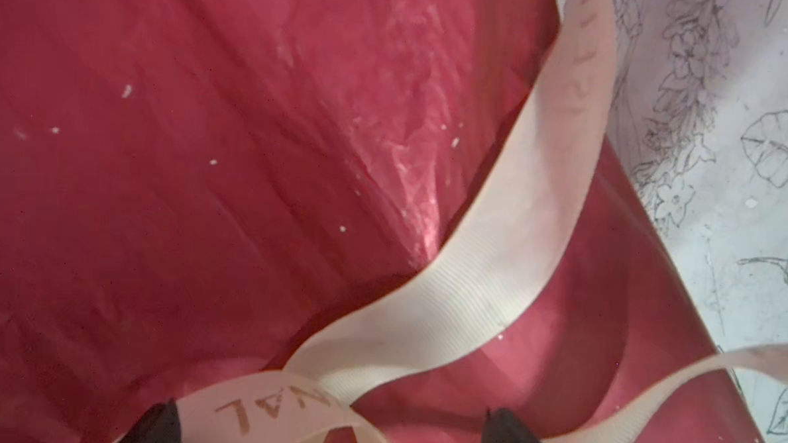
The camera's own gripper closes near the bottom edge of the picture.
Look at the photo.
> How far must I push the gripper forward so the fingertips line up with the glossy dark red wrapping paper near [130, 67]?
Roughly 3.3 cm.
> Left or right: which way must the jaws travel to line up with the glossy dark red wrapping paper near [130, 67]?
Left.
